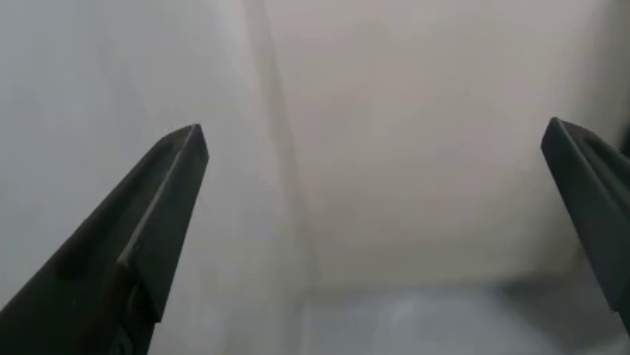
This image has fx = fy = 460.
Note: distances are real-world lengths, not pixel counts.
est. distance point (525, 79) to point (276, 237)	35.0 centimeters.
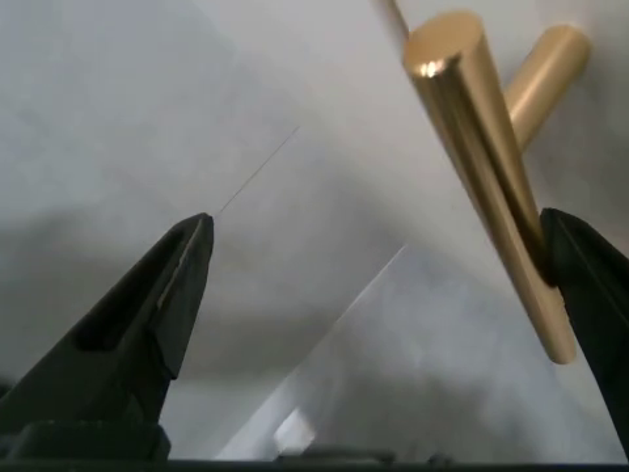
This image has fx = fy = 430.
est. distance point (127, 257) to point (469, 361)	54.3 centimeters.
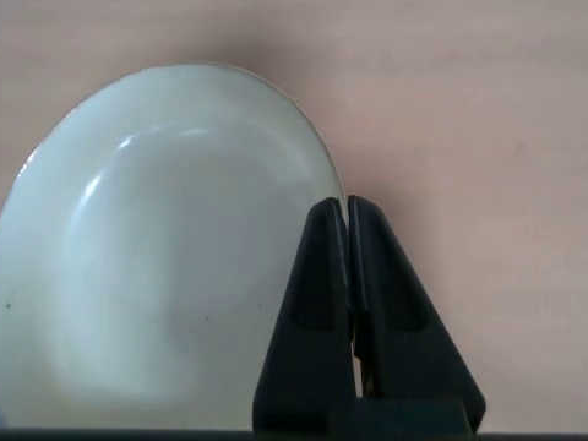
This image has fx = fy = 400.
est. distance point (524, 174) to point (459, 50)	7.0 centimeters.
